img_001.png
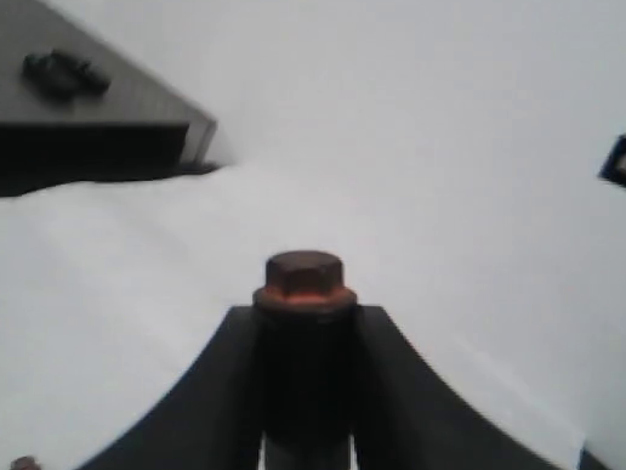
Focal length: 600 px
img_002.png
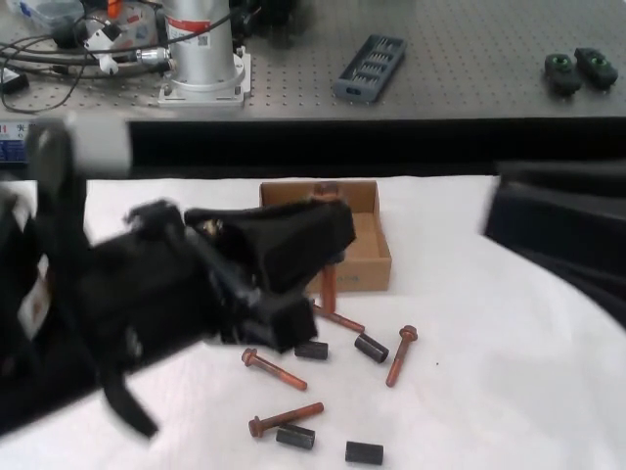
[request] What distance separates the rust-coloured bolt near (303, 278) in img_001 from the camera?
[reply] 4.2 inches
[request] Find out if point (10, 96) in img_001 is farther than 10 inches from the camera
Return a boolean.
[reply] true
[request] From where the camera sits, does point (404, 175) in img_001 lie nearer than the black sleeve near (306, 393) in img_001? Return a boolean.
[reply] false
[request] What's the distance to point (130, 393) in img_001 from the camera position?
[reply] 18.8 inches
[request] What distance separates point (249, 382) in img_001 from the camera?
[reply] 3.7 inches
